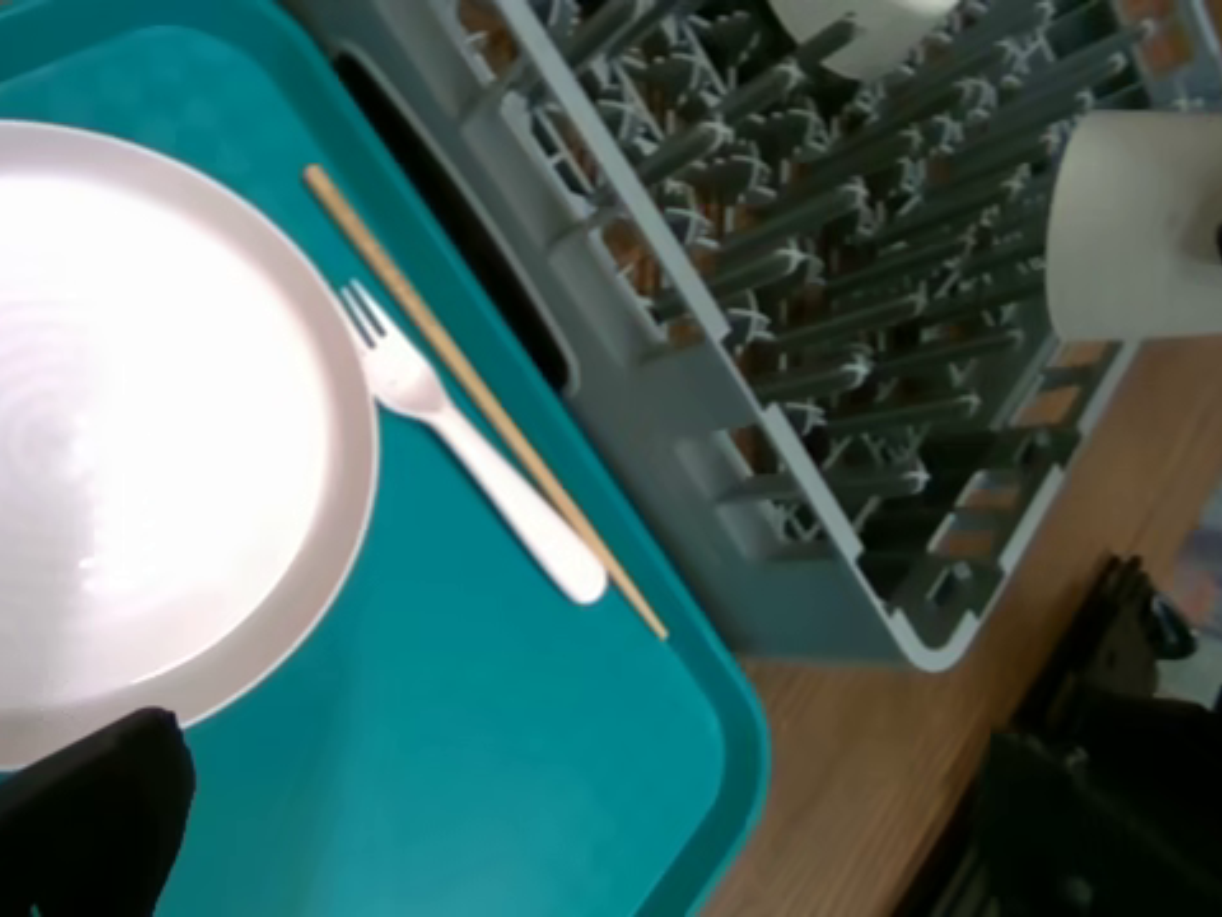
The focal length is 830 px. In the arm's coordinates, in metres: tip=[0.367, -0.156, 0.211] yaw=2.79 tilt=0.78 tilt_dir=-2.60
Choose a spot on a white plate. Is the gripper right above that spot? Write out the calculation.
White plate: pixel (77, 454)
Spot straight below the gripper: (247, 631)
Gap right in the picture: about -0.051 m
Gap up in the picture: about 0.054 m
Picture right, in the arm's axes = (cos(yaw), sin(yaw)) = (cos(2.79), sin(2.79)) = (-0.939, 0.344)
Picture up, in the arm's axes = (-sin(yaw), cos(yaw)) = (-0.344, -0.939)
Move = gap right * picture right + gap up * picture up = -0.051 * (-0.939, 0.344) + 0.054 * (-0.344, -0.939) = (0.029, -0.068) m
New position = tip + move = (0.367, -0.156) + (0.029, -0.068) = (0.396, -0.224) m
Distance to move = sqrt(0.029^2 + (-0.068)^2) = 0.074 m
Lined up (within 0.02 m)? 0.074 >= 0.02, so no
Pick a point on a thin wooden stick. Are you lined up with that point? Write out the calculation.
Thin wooden stick: pixel (337, 205)
Spot straight below the gripper: (247, 631)
Gap right in the picture: about 0.024 m
Gap up in the picture: about 0.152 m
Picture right, in the arm's axes = (cos(yaw), sin(yaw)) = (cos(2.79), sin(2.79)) = (-0.939, 0.344)
Picture up, in the arm's axes = (-sin(yaw), cos(yaw)) = (-0.344, -0.939)
Move = gap right * picture right + gap up * picture up = 0.024 * (-0.939, 0.344) + 0.152 * (-0.344, -0.939) = (-0.075, -0.134) m
New position = tip + move = (0.367, -0.156) + (-0.075, -0.134) = (0.292, -0.290) m
Distance to move = sqrt((-0.075)^2 + (-0.134)^2) = 0.154 m
Lined up (within 0.02 m)? 0.154 >= 0.02, so no
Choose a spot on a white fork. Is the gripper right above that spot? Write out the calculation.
White fork: pixel (406, 380)
Spot straight below the gripper: (247, 631)
Gap right in the picture: about 0.052 m
Gap up in the picture: about 0.090 m
Picture right, in the arm's axes = (cos(yaw), sin(yaw)) = (cos(2.79), sin(2.79)) = (-0.939, 0.344)
Picture up, in the arm's axes = (-sin(yaw), cos(yaw)) = (-0.344, -0.939)
Move = gap right * picture right + gap up * picture up = 0.052 * (-0.939, 0.344) + 0.090 * (-0.344, -0.939) = (-0.080, -0.067) m
New position = tip + move = (0.367, -0.156) + (-0.080, -0.067) = (0.287, -0.223) m
Distance to move = sqrt((-0.080)^2 + (-0.067)^2) = 0.104 m
Lined up (within 0.02 m)? 0.104 >= 0.02, so no
